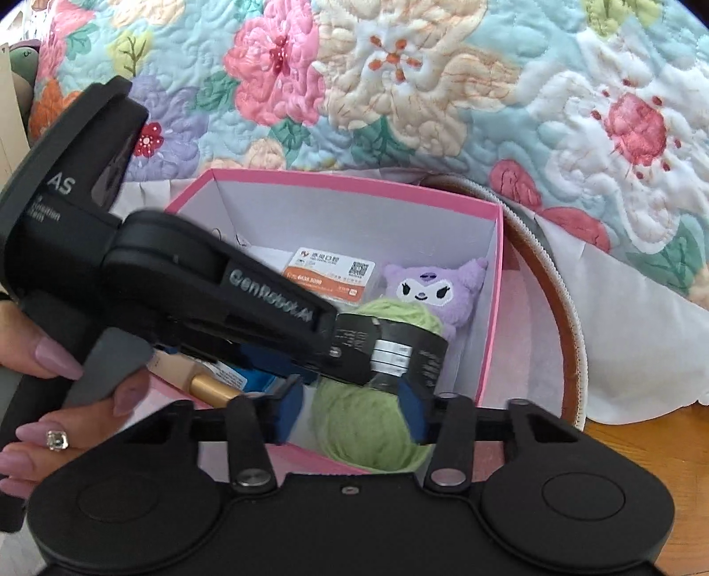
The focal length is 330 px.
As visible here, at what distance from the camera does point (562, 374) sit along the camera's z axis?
0.750ft

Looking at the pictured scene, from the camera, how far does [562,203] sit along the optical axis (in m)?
0.182

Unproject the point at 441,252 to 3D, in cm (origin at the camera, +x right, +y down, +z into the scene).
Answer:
(7.8, -4.5, 27.5)

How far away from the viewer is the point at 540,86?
13.6 cm

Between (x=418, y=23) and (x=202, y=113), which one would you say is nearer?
(x=418, y=23)

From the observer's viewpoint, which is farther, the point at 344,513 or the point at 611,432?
the point at 611,432

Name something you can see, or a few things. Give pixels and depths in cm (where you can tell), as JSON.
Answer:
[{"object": "floral quilt", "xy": [399, 89], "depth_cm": 19.7}, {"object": "wooden desk", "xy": [656, 470]}]

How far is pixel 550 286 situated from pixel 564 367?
67 mm

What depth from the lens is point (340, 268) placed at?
0.990 ft

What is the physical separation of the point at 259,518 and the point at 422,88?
237 mm

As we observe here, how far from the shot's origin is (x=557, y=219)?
7.70 inches

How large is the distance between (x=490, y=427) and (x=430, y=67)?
0.203 metres

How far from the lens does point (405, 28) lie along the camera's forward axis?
152 mm

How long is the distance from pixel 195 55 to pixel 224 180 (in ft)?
0.506

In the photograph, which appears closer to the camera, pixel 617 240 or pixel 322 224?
pixel 617 240

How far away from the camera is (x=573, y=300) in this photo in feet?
0.700

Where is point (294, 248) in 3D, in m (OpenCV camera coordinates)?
(-0.059, -0.061, 0.354)

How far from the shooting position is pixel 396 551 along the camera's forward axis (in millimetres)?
41
